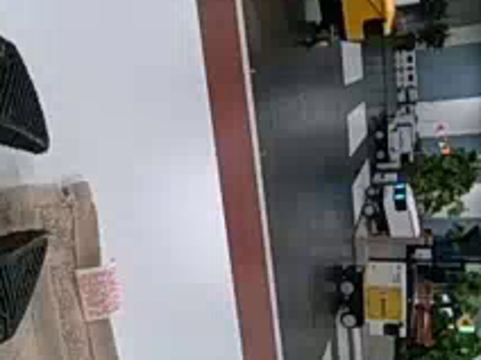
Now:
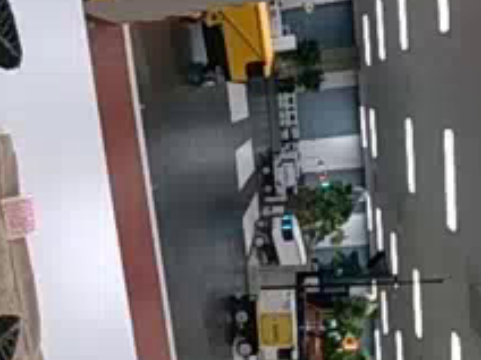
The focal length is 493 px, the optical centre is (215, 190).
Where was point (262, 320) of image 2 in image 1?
[368, 293]
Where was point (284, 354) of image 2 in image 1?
[392, 330]
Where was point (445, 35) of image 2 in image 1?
out of view
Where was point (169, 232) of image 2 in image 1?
[275, 200]
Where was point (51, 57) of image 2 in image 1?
[153, 39]
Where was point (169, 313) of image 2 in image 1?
[273, 282]
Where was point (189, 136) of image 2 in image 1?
[299, 101]
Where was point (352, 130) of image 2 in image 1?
[480, 91]
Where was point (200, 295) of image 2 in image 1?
[305, 265]
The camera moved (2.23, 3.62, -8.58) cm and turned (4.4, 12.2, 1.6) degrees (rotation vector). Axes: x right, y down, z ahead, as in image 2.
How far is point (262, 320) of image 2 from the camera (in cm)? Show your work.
In image 1: (368, 293)
Lens distortion: small
With the camera's turn undone = (368, 293) rotated by (-4.4, -12.2, -1.6) degrees = (263, 325)
Shift in y = 325 - 320 = 5 px, too small to triangulate
Estimated depth ~ 530.7 cm
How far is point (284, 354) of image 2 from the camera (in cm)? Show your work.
In image 1: (392, 330)
Lens distortion: small
With the camera's turn undone = (392, 330) rotated by (-4.4, -12.2, -1.6) degrees = (287, 360)
Shift in y = 360 - 354 = 6 px, too small to triangulate
Estimated depth ~ 535.3 cm
